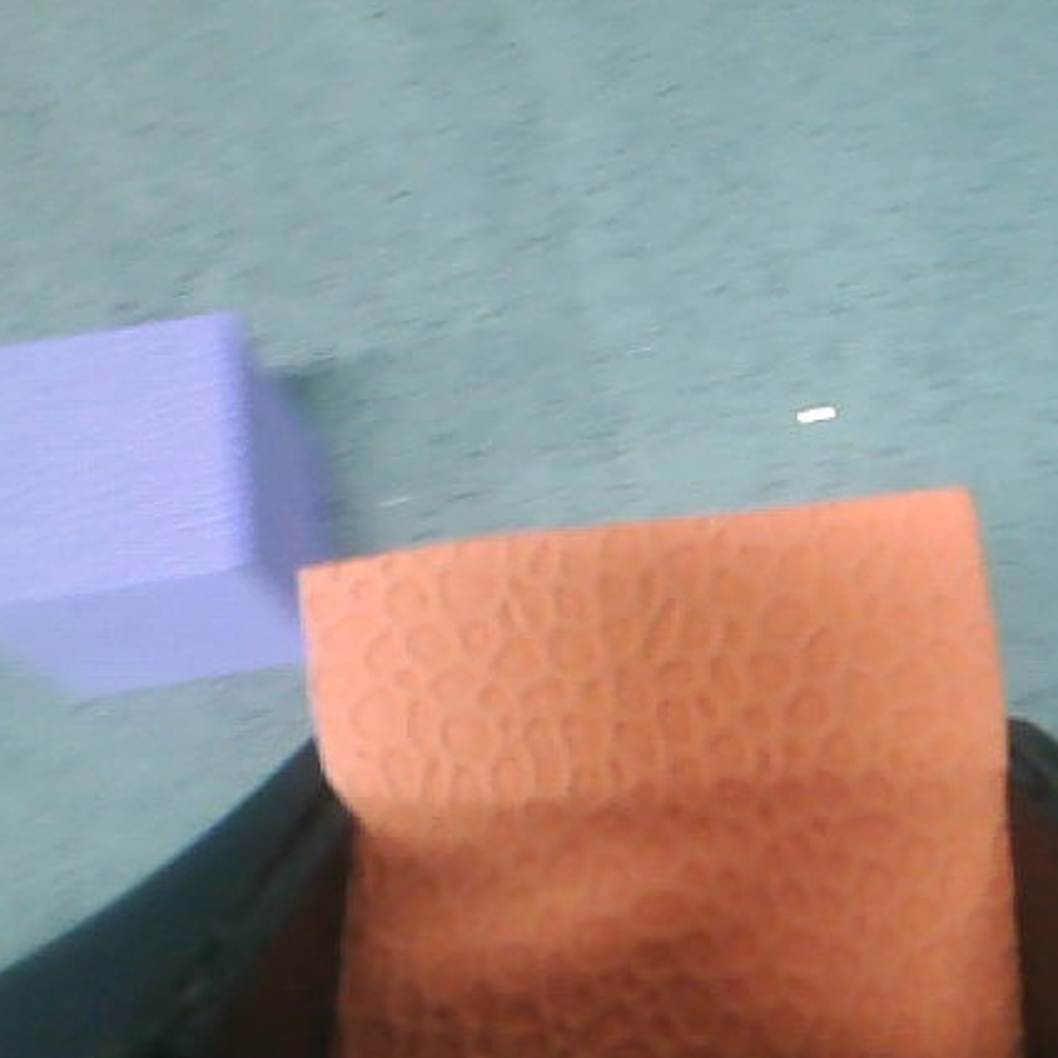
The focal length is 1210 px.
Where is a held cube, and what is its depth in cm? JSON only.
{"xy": [110, 502], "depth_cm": 24.4}
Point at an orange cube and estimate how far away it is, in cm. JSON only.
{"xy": [659, 828], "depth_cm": 9.9}
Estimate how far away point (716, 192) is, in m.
0.34
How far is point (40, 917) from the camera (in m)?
0.27
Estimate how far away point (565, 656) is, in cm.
10.1
